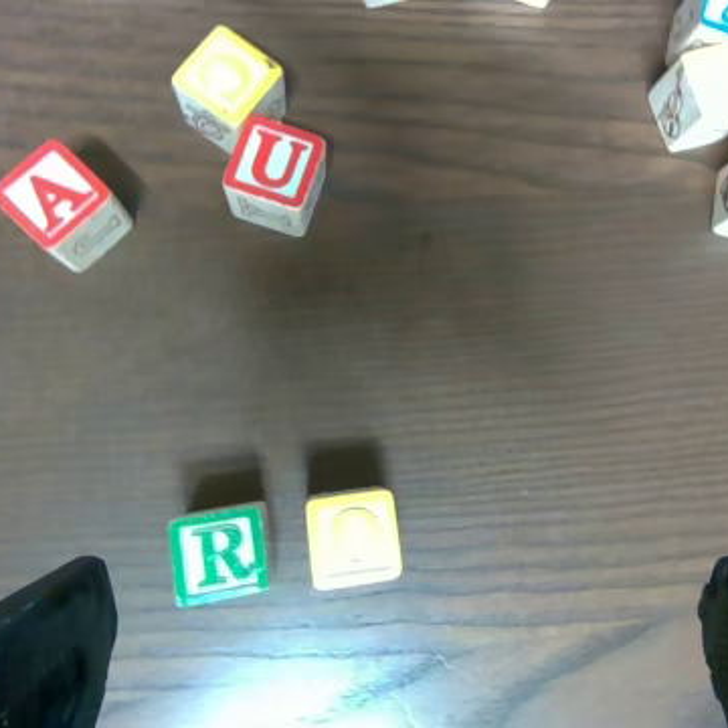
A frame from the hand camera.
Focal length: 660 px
<question>How should I move — left/right, up/down — so the gripper aims at the cube at column 55, row 199 (centimeters)?</question>
<answer>11.9 cm to the left; 2.5 cm up</answer>
<question>Under 7 cm from my fingertips to the yellow block at column 354, row 553?</question>
<answer>nope</answer>
<question>how far is the cube at column 55, row 199 in front of gripper along the direction its pointing
[centimeters]</question>
<answer>roughly 15.5 cm</answer>
